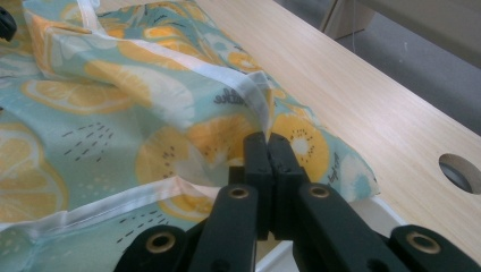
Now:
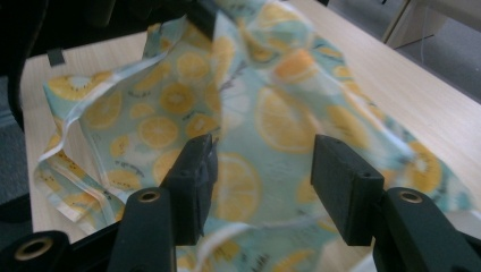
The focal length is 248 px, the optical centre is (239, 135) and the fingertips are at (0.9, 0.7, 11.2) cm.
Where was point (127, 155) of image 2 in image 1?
out of view
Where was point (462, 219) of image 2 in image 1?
[367, 210]
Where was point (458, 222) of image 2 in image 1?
[366, 215]
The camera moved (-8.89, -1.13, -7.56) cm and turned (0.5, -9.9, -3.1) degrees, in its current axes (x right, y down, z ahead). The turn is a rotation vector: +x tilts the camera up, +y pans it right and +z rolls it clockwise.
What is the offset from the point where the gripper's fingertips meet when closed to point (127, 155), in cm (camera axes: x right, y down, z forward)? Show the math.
In image 1: out of view, so can't triangulate
Depth ≈ 27.8 cm
Right of the camera ≈ -12.7 cm
Down from the camera ≈ 2.3 cm
From the fingertips = (right, down, depth) - fingertips = (-12.7, 2.3, 27.8) - (0.9, 0.7, 11.2) = (-13.6, 1.6, 16.6) cm
Between the fingers? no
